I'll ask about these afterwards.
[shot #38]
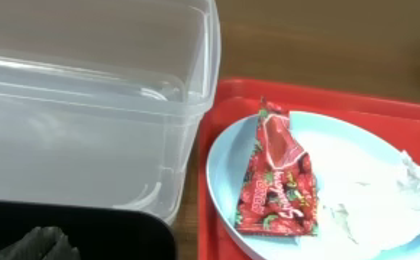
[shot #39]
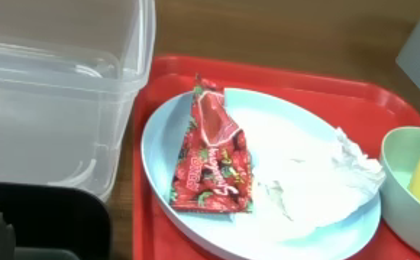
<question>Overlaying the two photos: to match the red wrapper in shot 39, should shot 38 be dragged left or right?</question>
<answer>left</answer>
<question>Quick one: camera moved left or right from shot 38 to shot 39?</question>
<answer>right</answer>
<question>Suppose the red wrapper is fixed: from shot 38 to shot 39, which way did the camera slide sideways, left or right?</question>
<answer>right</answer>
